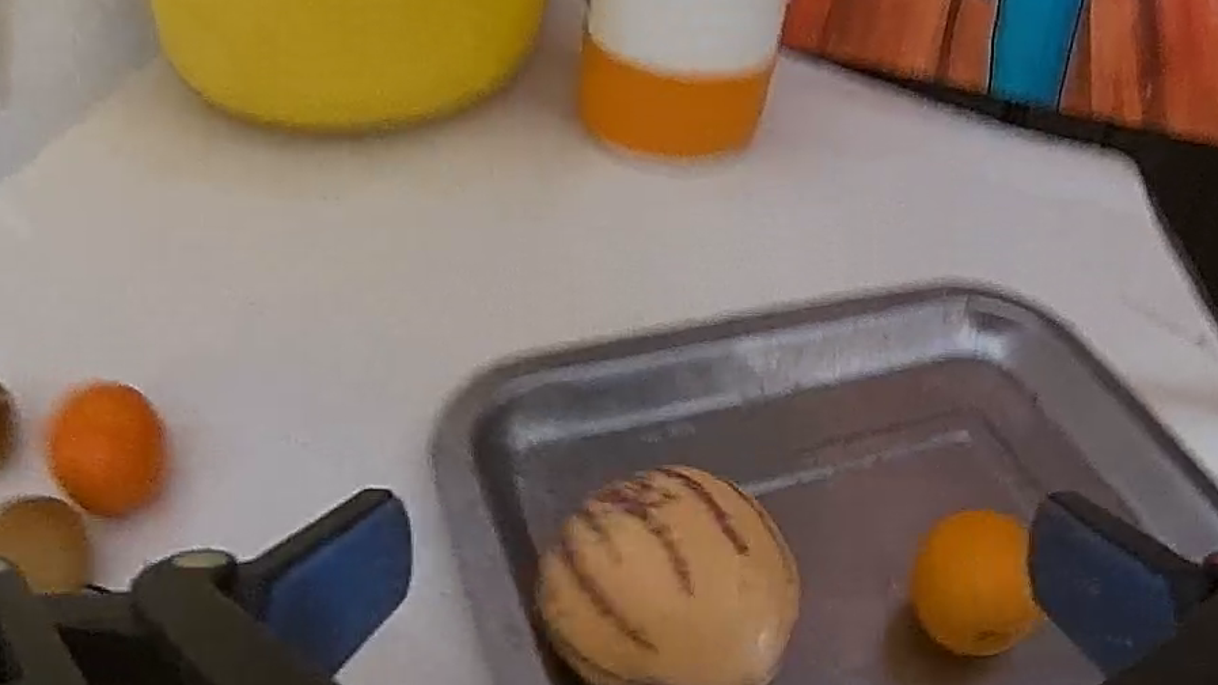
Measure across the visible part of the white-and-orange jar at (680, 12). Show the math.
Real size ≈ 7.5 cm
Endpoints: (588, 2), (782, 25)
Apparent size = √((782 − 588)² + (25 − 2)²) = 195 px
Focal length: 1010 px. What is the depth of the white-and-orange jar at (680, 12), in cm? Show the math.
Depth = focal length × real size / apparent size = 1010 × 7.5 / 195 = 38.8 cm
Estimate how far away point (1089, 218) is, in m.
0.435
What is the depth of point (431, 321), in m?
0.300
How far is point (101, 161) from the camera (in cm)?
33.3
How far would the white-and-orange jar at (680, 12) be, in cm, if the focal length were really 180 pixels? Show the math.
Depth = focal length × real size / apparent size = 180 × 7.5 / 195 = 6.9 cm
